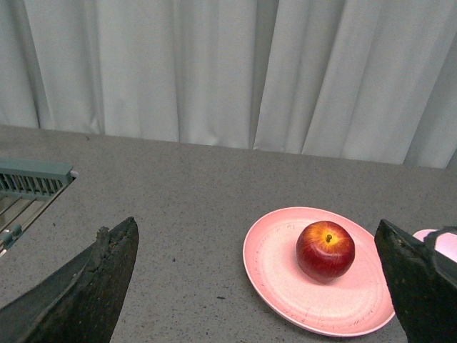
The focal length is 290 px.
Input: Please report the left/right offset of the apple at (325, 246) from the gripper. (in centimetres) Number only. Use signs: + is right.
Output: +12.2
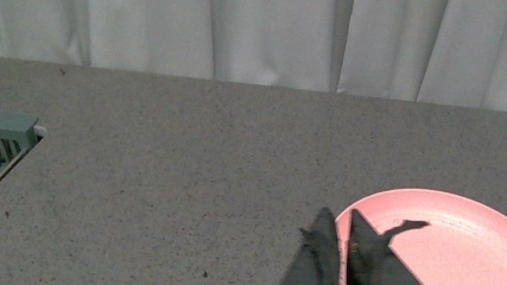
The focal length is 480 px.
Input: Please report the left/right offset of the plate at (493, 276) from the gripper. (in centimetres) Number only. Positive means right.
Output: +18.6
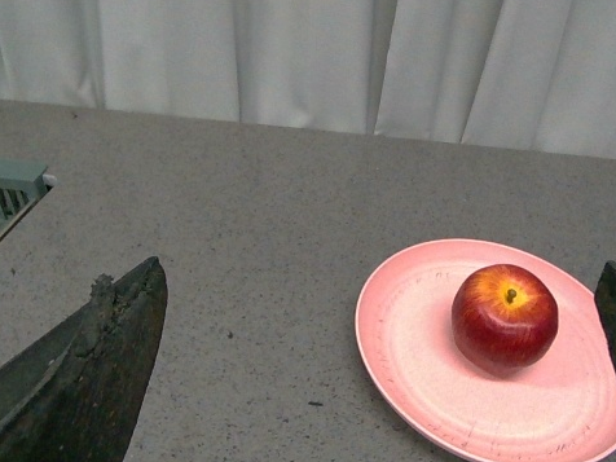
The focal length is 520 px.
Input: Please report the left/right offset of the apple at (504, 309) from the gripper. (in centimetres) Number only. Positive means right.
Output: +12.1
